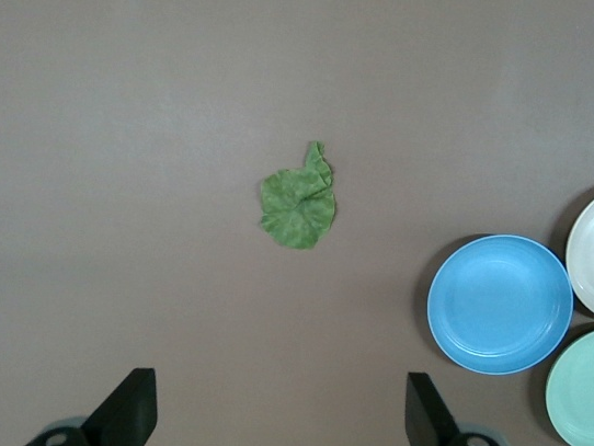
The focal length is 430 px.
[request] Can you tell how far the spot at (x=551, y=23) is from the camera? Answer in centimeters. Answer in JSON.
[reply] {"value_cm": 54.9}
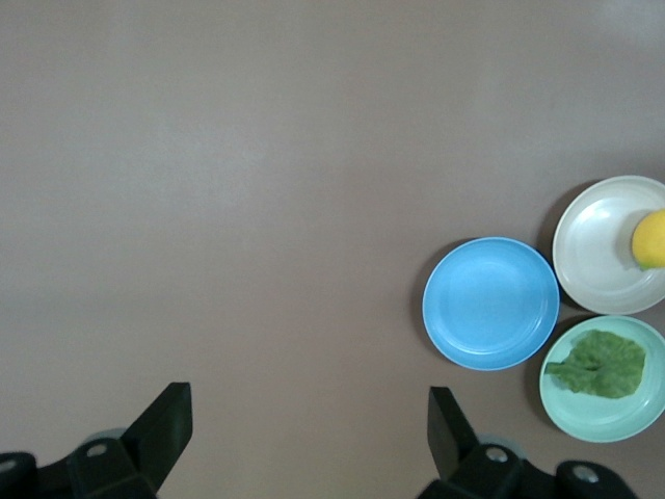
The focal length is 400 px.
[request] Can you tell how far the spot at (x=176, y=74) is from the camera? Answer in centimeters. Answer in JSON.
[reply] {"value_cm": 56.4}
